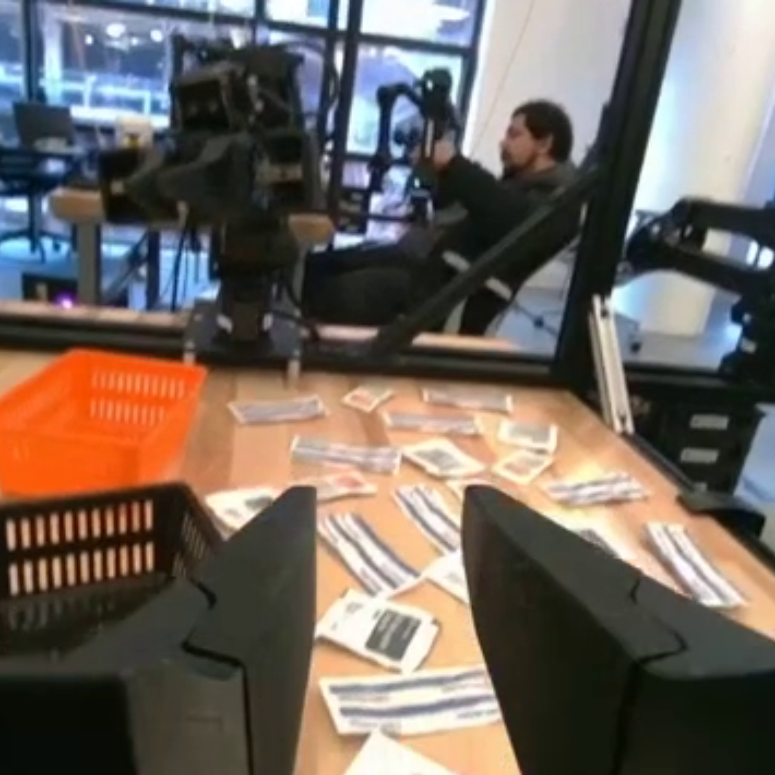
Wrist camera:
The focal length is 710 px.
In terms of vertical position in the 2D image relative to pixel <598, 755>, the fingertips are further up.
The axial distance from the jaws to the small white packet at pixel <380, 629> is 0.214 meters.
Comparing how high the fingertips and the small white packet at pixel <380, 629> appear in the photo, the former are higher.
